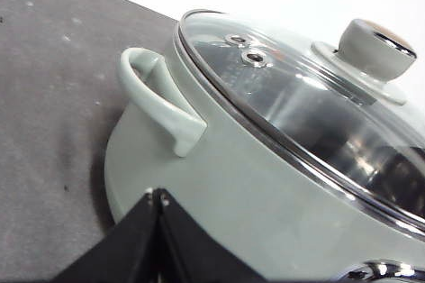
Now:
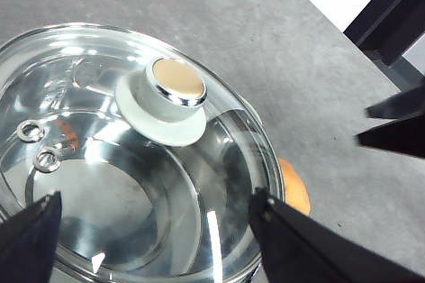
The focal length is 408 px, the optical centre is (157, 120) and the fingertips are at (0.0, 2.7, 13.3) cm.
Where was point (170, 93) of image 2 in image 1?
[386, 37]
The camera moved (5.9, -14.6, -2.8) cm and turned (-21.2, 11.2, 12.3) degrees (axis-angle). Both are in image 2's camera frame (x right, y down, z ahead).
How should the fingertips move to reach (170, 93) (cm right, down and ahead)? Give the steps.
Same point in image 1: (386, 37)
Lens distortion: small
Without the rotation = (386, 37) rotated by (21.2, -11.2, -12.3) degrees = (279, -171)
Parallax in y = -171 - 93 = -264 px
Pixels from centre = -171 - 120 = -291 px
Depth = (focal length * move down - pixels from centre * move ahead) / parallax = (408 * (-14.6) - (-291) * (-2.8)) / (-264) = (-5956.8 - 814.8) / (-264) = -6771.6 / (-264) = 25.7 cm
Right of the camera = (x - centre x) * depth / focal length = (170 - 157) * 25.7 / 408 = 0.8 cm
Down from the camera = (y - centre y) * depth / focal length = (93 - 120) * 25.7 / 408 = -1.7 cm
Offset = (right, down, depth) - fingertips = (0.8, -1.7, 25.7) - (0.0, 2.7, 13.3) = (0.8, -4.4, 12.4) cm
Would closing now pinch that exact spot? no
